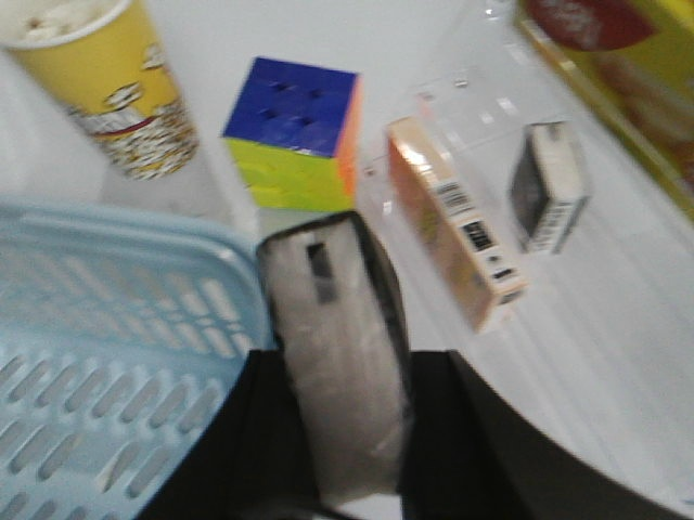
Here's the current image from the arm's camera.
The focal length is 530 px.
Relative to the popcorn cup @ (92,53), how far left/right, up/down and forward/back is the puzzle cube @ (293,127), using the camera's directions? [centimeters] Round it.

right by 12 cm, then down by 4 cm, then forward by 5 cm

Is the puzzle cube @ (293,127) narrow enough for gripper fingers that max out at 4.1 cm?

no

